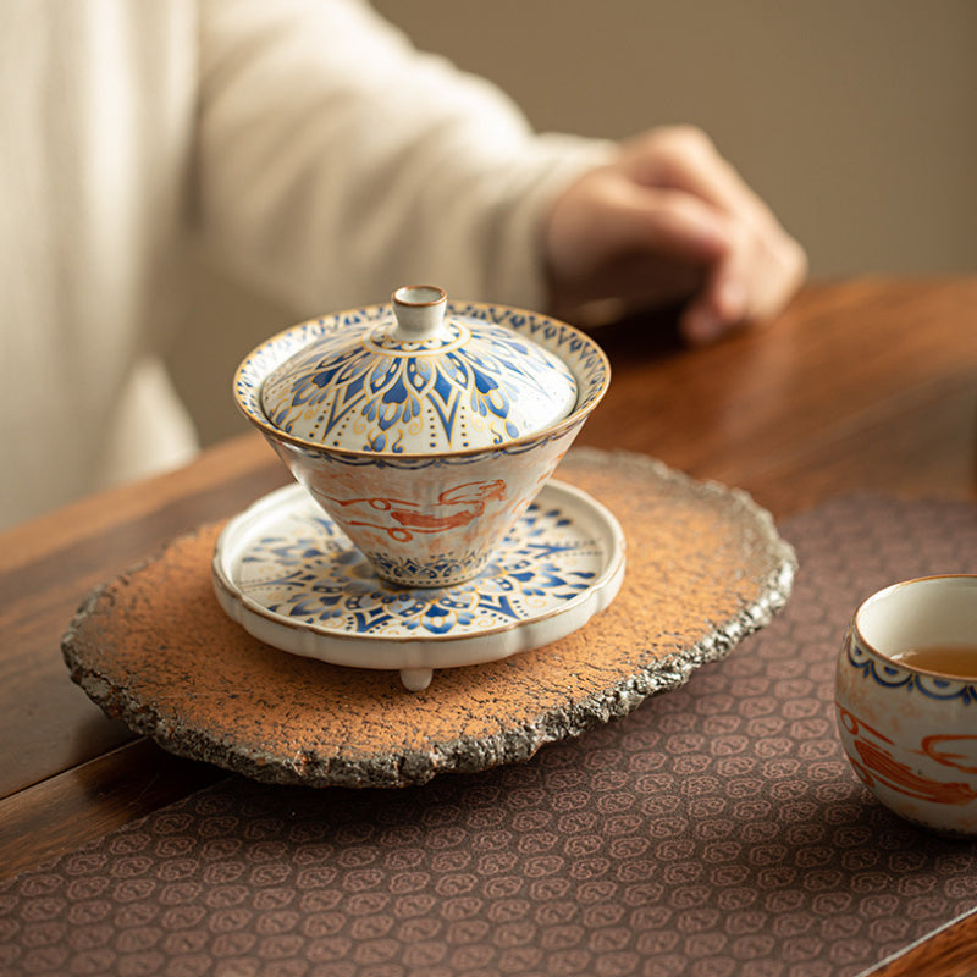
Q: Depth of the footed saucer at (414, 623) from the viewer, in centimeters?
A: 48.8
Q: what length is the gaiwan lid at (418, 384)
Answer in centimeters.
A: 8.1
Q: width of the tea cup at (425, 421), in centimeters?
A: 8.8
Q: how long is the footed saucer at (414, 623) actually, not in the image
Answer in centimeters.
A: 11.1
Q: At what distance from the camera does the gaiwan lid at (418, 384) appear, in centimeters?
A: 46.9
